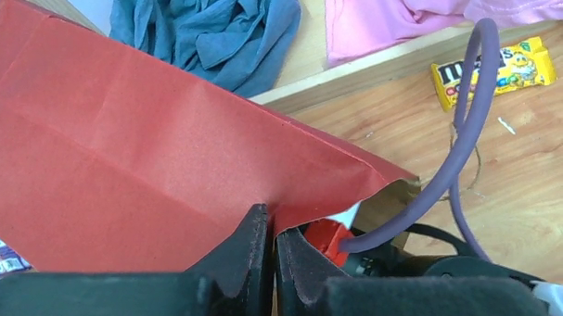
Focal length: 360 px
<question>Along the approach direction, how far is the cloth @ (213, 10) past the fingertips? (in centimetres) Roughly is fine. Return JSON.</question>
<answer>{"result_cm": 37}</answer>
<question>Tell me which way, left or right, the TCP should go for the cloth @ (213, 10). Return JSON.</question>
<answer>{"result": "left"}</answer>
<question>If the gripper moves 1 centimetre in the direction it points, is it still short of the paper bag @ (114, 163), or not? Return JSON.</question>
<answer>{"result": true}</answer>
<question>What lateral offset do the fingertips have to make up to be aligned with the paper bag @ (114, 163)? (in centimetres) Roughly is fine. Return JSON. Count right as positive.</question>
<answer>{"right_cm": -8}</answer>
